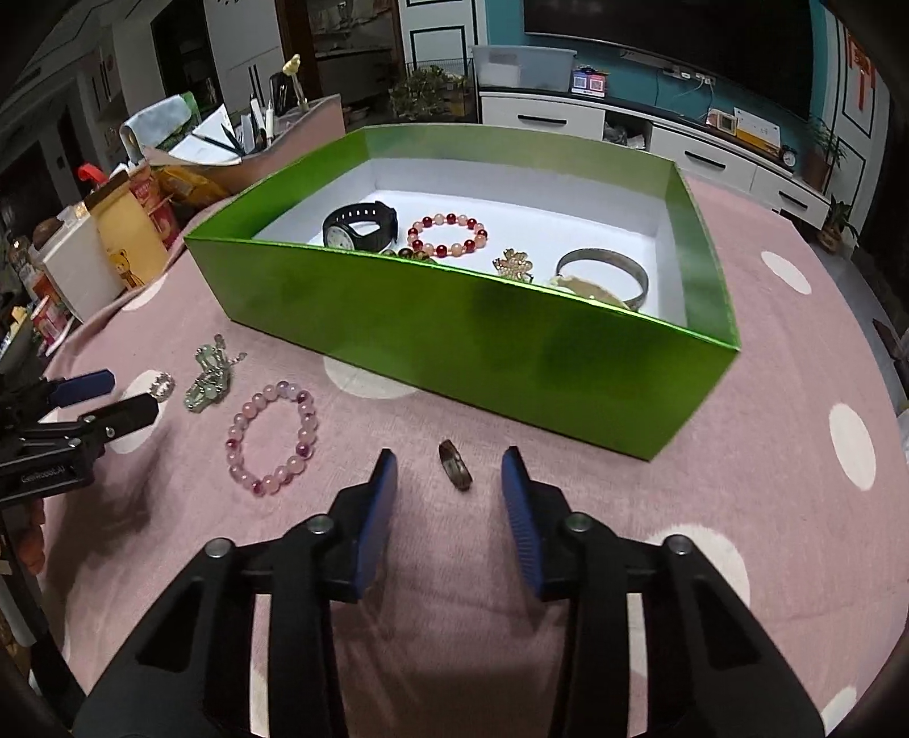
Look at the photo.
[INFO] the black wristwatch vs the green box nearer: The green box.
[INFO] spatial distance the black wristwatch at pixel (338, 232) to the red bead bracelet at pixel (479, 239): 9.7 cm.
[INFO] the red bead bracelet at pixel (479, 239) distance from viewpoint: 23.3 cm.
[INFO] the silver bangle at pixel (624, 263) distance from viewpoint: 21.0 cm.
